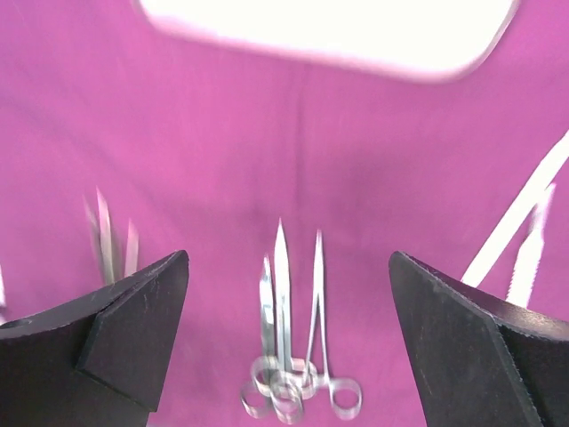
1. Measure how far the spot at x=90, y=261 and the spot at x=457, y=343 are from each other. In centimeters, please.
30.4 cm
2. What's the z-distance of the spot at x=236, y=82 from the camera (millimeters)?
235 mm
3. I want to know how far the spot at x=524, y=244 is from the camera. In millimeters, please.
210 mm
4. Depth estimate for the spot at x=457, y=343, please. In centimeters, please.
9.0 cm
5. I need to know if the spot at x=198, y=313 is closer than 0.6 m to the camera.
yep
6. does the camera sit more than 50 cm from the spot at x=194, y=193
nope
